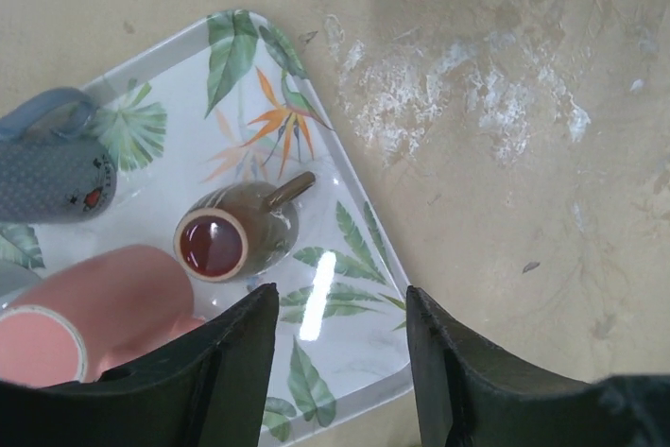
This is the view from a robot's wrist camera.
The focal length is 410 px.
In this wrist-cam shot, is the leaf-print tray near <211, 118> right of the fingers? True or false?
false
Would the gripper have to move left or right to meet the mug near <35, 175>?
left
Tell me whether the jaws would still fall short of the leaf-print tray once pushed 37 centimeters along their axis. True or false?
false
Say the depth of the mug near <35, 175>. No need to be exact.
24 centimeters
